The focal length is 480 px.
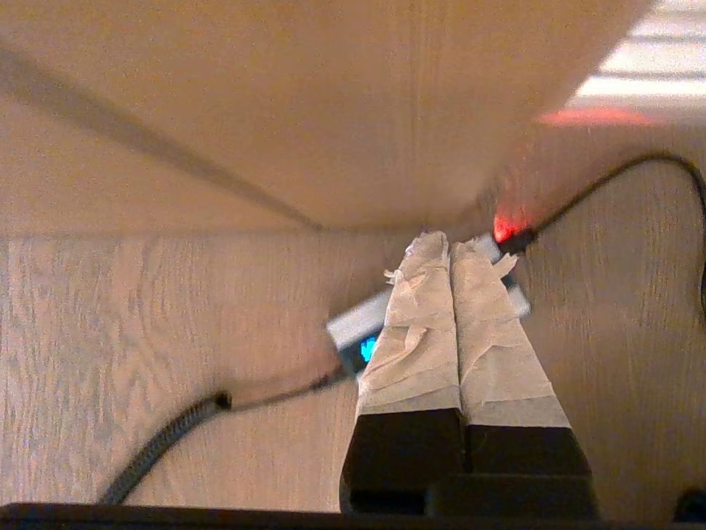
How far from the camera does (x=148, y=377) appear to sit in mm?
626

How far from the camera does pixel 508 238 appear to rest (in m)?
0.539

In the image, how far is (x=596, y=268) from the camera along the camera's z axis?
565 millimetres

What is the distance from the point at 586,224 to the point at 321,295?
34.0 cm

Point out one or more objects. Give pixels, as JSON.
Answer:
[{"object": "brown wooden side board", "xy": [294, 96]}]

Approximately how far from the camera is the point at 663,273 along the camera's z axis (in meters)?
0.555

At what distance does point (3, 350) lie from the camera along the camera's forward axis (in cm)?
64.8

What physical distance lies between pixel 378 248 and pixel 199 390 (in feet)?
0.940

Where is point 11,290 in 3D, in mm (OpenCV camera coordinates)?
(-433, 33, 647)

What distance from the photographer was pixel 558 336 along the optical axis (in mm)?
569

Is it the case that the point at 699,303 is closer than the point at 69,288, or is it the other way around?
the point at 699,303

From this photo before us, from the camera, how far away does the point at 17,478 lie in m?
0.644

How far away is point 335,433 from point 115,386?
0.285 meters

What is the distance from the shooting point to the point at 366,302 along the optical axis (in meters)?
0.546

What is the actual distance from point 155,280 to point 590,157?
564 mm

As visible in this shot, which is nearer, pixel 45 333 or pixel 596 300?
pixel 596 300

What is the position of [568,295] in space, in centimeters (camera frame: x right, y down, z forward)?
(26.7, 3.8, 56.8)
